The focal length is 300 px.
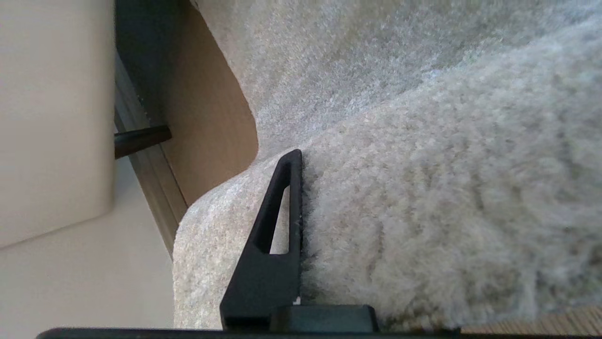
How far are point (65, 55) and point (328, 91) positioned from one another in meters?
0.255

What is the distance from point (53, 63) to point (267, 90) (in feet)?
0.677

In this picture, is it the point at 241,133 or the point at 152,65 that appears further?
the point at 152,65

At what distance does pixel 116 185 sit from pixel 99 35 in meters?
0.343

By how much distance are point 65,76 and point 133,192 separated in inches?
12.23

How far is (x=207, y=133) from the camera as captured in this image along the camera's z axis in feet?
1.549

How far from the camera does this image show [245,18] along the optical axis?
12.52 inches

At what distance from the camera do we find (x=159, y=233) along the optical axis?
582mm

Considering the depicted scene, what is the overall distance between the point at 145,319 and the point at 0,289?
0.707 feet

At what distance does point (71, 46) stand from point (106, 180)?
0.237m

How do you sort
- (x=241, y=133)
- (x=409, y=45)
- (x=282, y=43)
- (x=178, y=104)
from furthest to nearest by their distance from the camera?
(x=178, y=104), (x=241, y=133), (x=282, y=43), (x=409, y=45)

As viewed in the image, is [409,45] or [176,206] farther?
[176,206]

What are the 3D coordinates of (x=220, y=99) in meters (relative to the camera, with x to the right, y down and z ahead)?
(-0.113, -0.098, 0.416)

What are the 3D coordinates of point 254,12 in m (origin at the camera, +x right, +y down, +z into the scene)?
(-0.049, -0.159, 0.305)

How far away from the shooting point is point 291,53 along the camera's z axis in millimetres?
280

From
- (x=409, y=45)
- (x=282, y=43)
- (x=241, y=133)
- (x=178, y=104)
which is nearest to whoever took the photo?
(x=409, y=45)

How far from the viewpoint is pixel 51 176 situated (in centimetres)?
39.5

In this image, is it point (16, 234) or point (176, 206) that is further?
point (176, 206)

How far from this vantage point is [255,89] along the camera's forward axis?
330 millimetres

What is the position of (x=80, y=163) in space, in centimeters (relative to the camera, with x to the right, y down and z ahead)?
(-30.0, -0.8, 40.4)

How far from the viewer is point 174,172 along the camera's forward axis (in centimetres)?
60.9

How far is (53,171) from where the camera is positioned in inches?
15.35

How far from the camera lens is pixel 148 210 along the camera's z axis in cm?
57.9
